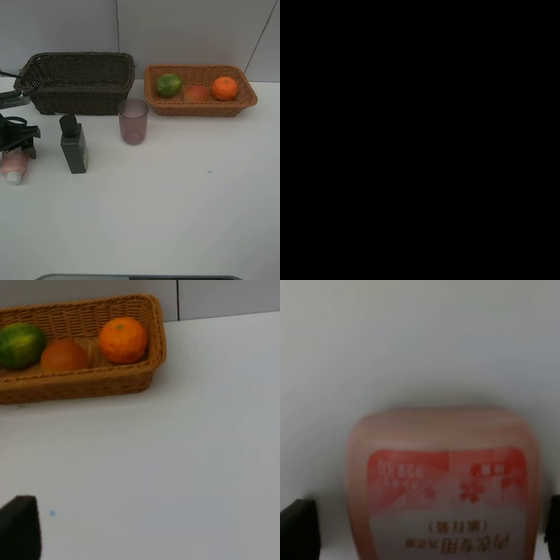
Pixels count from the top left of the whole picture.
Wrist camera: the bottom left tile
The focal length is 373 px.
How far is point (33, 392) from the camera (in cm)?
54.1
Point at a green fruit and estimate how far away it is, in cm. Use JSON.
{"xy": [16, 344], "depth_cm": 56.9}
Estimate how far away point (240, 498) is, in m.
0.431
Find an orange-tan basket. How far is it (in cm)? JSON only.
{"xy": [67, 385], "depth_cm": 52.9}
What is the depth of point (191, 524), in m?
0.413
